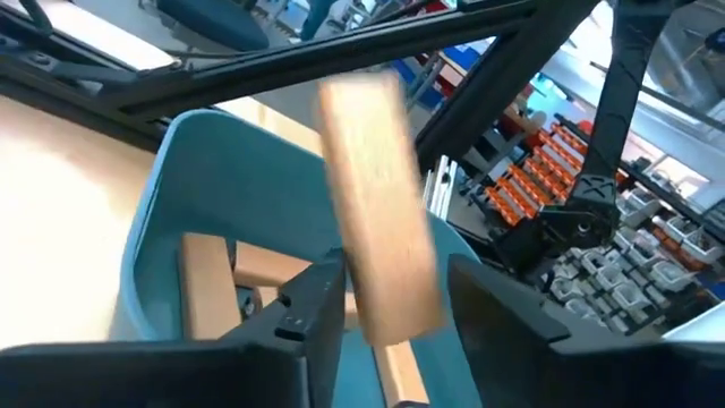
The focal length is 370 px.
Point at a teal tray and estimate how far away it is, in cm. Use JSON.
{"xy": [171, 215], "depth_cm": 19.3}
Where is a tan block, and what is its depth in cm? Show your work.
Location: (376, 221)
Endpoints: (336, 215), (422, 198)
Size in the image = √((422 − 336)² + (215 − 198)²) = 88 px
Actual size ≈ 2.6 cm
Distance = focal length × actual size ÷ size in the image = 370 × 2.6 ÷ 88 = 10.9 cm
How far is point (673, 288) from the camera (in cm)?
212.4
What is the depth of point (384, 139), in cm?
10.6
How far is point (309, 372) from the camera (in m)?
0.064
